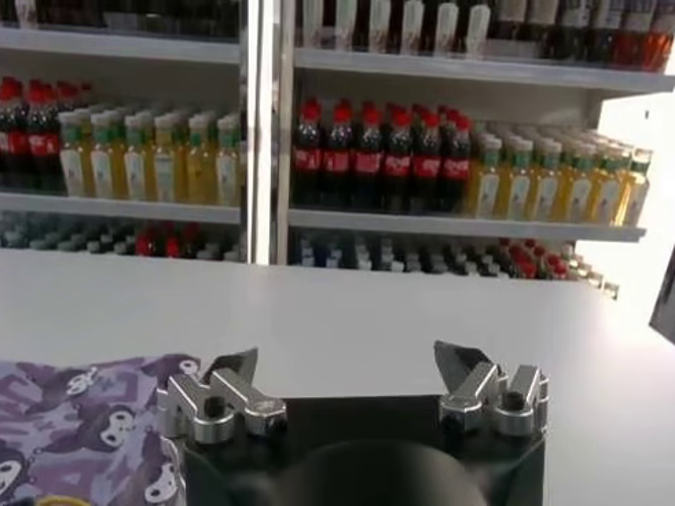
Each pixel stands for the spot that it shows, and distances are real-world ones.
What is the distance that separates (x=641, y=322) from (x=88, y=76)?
1.446m

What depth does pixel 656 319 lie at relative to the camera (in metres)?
1.073

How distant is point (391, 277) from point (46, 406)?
0.374 m

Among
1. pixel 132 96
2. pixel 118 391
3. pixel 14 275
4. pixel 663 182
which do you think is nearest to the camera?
pixel 118 391

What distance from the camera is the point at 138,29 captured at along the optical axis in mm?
1008

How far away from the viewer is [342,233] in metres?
1.330

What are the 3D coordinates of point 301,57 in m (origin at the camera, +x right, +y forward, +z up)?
(-0.077, 0.978, 0.418)

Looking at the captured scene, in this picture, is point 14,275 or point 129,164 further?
point 129,164

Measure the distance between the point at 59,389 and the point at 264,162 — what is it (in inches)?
27.10

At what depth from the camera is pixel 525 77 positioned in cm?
100.6

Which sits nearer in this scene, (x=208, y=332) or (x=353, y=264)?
(x=208, y=332)

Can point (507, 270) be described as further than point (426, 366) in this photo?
Yes

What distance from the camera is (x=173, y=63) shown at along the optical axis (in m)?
1.288

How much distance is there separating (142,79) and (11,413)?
1.230 m

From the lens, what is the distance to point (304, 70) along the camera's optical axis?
4.194ft

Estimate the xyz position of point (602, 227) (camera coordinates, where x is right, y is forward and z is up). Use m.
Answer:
(0.640, 1.094, 0.061)

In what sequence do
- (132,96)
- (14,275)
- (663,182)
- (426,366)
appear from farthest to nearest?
1. (132,96)
2. (663,182)
3. (14,275)
4. (426,366)

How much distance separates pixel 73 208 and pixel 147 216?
0.173 metres

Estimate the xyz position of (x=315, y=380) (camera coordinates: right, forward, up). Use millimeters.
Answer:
(-17, 360, -101)

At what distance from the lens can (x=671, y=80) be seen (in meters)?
1.019

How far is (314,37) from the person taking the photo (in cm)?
100.7

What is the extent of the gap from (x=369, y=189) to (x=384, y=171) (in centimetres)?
5.6

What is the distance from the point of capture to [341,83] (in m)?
1.305
